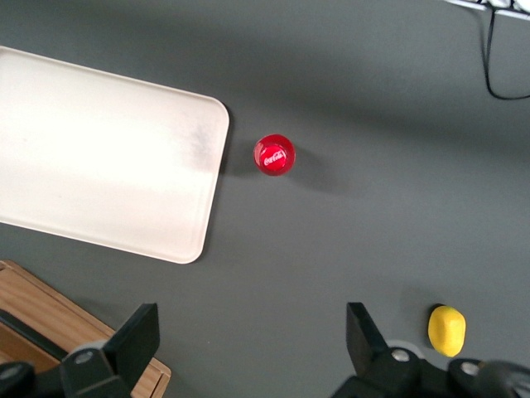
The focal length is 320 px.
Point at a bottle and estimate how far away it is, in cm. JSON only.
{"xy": [275, 153], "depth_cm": 31.6}
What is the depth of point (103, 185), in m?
0.505
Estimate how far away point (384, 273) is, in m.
0.531
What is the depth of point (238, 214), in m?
0.514
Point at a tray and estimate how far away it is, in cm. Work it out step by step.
Pixel: (111, 157)
Endpoints: (80, 240), (118, 75)
Size in pixels = sqrt((118 - 80)**2 + (240 - 75)**2) = 169 px
Real size ~ 27.0 cm
Distance from the camera = focal length * real size / size in pixels = 320 * 27.0 / 169 = 51.1 cm
